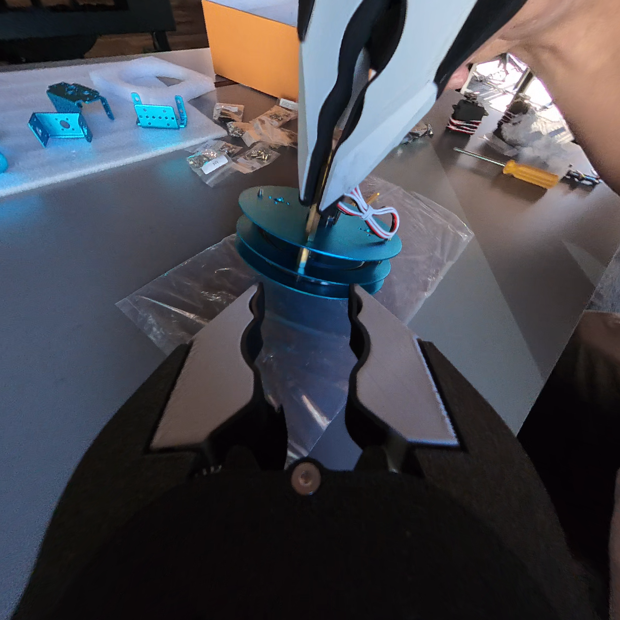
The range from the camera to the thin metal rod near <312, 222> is 143mm.
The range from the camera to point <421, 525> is 45mm.
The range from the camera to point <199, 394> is 73mm.
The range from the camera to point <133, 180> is 274mm.
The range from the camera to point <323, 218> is 171mm.
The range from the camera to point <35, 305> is 188mm.
